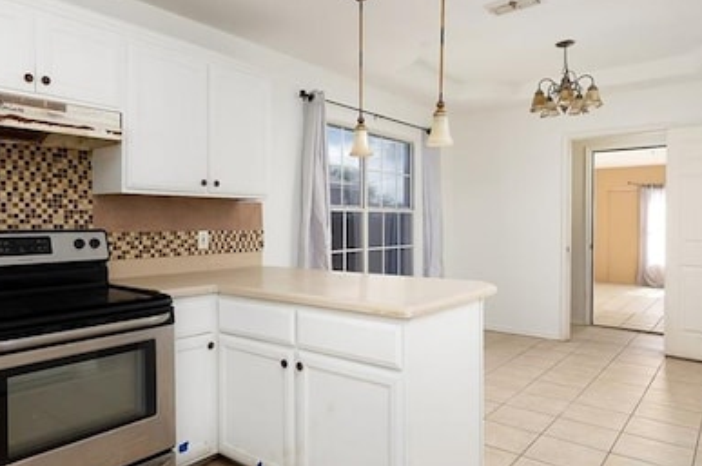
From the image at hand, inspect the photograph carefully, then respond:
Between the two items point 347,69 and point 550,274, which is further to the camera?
point 550,274

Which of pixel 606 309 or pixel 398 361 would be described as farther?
pixel 606 309

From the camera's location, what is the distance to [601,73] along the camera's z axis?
15.5 ft

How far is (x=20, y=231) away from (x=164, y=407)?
99 centimetres

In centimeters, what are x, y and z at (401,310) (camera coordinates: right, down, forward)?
(17, 27, 184)

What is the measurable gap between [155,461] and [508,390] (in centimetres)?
258

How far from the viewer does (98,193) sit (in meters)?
2.59

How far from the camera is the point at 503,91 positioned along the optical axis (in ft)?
17.2

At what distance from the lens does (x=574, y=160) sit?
5.96 metres

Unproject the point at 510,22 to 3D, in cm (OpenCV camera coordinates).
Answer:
(101, -134, 339)

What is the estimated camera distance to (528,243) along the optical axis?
5.52 meters

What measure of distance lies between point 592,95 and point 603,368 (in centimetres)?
223

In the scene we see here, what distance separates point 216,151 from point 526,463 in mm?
2303

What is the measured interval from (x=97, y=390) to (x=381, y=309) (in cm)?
112

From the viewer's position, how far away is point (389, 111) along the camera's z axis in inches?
196

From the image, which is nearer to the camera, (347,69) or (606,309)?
(347,69)

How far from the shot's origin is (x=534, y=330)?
5.50 meters

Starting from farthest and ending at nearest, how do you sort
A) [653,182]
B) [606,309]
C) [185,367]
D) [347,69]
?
[653,182] → [606,309] → [347,69] → [185,367]

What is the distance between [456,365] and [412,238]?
330 centimetres

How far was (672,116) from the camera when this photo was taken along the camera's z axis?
15.7ft

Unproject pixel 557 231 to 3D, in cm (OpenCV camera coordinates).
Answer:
(204, -2, 532)

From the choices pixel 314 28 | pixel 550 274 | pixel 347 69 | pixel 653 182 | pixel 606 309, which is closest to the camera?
pixel 314 28

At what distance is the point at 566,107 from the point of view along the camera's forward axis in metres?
3.66
